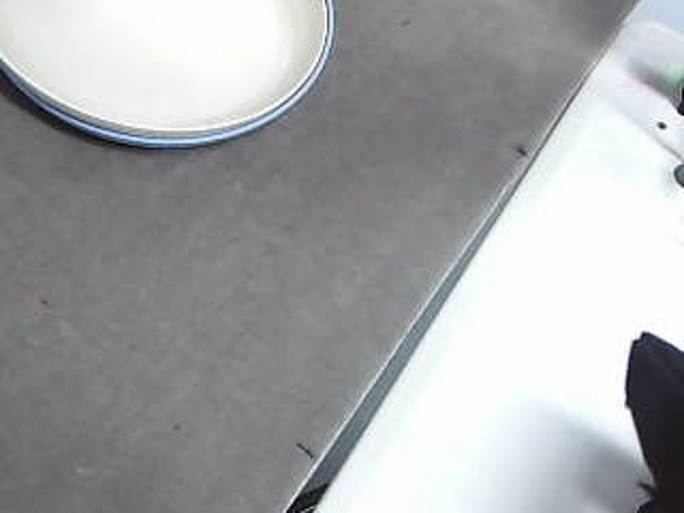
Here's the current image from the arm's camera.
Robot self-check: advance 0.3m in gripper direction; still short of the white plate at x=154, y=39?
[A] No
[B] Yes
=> B
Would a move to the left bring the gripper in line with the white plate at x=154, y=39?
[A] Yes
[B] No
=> A
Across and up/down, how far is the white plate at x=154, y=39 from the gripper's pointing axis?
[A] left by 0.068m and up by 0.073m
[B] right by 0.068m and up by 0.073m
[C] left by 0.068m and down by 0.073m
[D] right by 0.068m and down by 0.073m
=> C
